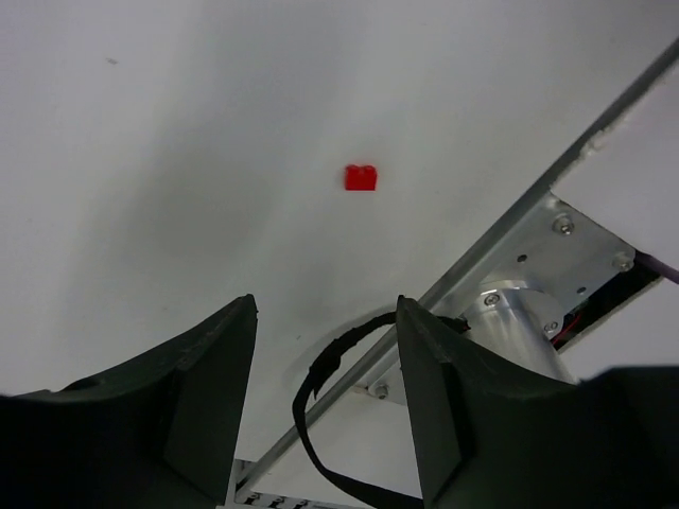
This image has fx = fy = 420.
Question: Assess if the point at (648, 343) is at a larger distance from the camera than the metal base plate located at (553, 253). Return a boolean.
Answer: True

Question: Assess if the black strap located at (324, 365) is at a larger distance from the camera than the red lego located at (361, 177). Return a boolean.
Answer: True

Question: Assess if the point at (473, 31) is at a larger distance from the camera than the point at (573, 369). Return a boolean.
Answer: False

